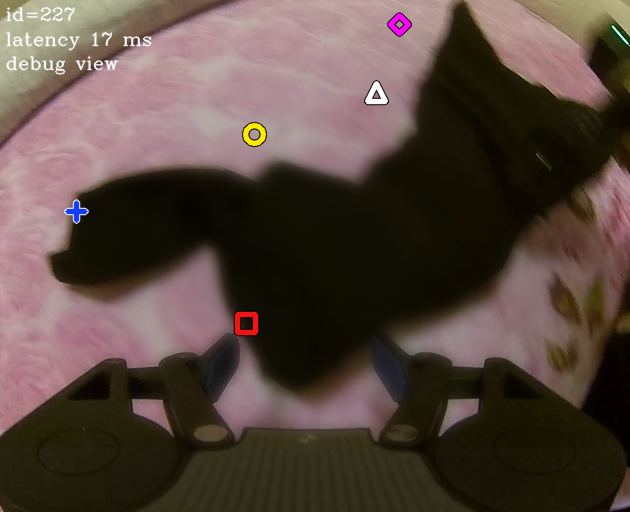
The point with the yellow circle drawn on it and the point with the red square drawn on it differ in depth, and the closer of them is the point with the red square drawn on it.
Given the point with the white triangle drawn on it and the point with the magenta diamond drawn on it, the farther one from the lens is the point with the magenta diamond drawn on it.
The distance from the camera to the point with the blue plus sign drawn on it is 265mm.
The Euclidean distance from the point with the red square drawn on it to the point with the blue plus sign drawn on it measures 211mm.
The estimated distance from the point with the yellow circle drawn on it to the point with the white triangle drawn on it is 175mm.
